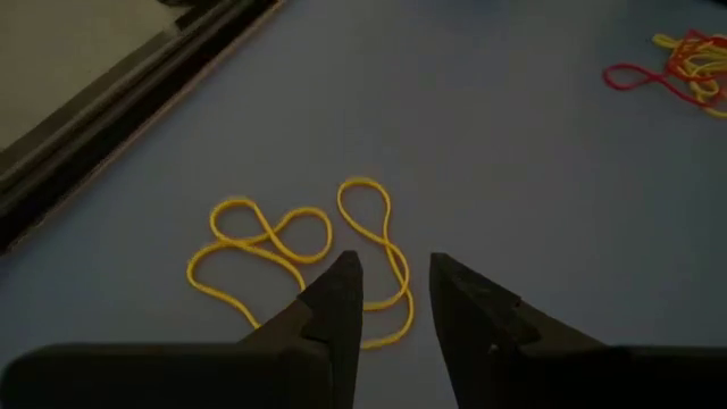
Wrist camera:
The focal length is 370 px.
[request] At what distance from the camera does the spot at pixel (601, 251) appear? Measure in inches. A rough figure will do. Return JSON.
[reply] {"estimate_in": 9}
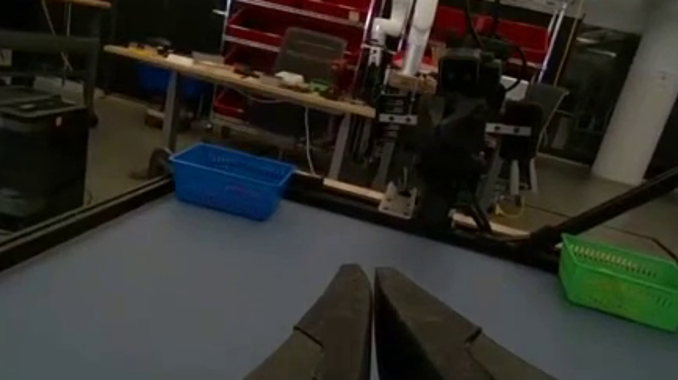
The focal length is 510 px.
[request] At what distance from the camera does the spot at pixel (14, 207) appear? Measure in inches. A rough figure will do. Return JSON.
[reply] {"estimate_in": 85}
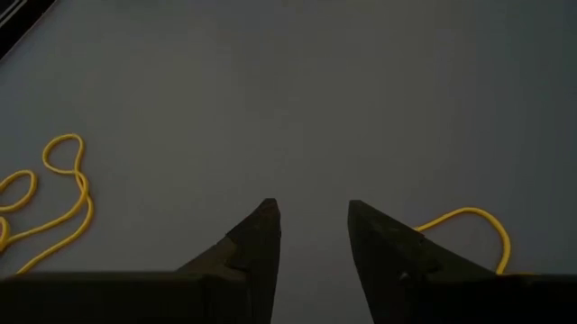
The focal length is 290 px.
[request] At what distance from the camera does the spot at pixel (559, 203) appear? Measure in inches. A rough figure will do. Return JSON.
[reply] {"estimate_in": 6}
